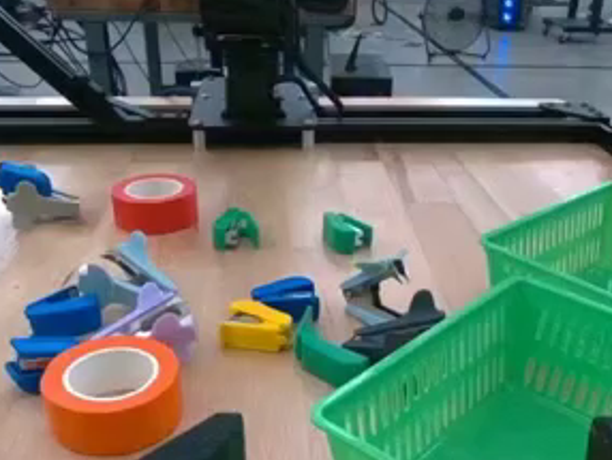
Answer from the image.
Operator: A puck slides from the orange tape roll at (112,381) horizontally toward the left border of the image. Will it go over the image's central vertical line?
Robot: no
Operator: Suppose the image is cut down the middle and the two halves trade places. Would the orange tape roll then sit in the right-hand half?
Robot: yes
